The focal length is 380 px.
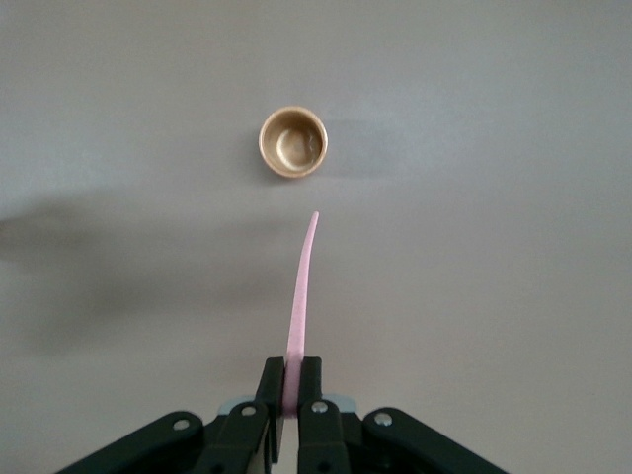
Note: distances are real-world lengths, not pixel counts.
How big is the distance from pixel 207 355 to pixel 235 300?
0.11 m

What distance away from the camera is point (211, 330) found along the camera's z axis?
24.12 inches

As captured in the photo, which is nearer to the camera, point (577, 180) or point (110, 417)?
point (577, 180)

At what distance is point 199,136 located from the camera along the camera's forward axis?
1.846ft

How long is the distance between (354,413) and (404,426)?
21mm

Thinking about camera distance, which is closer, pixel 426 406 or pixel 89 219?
pixel 89 219

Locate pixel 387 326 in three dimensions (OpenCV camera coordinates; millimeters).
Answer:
(109, 139, 604)

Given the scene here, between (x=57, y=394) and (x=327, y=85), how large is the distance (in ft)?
2.20

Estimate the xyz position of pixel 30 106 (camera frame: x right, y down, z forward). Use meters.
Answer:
(-0.428, -0.197, 0.562)

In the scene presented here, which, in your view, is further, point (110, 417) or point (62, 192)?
point (110, 417)

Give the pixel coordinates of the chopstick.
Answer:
(301, 295)

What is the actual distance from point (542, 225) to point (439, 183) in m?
0.17

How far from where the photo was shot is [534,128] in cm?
54.7

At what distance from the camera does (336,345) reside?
0.61 m

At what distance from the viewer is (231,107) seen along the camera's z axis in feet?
1.82

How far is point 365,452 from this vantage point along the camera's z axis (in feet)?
0.35

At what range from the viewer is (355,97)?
1.794 ft

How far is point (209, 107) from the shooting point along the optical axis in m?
0.56
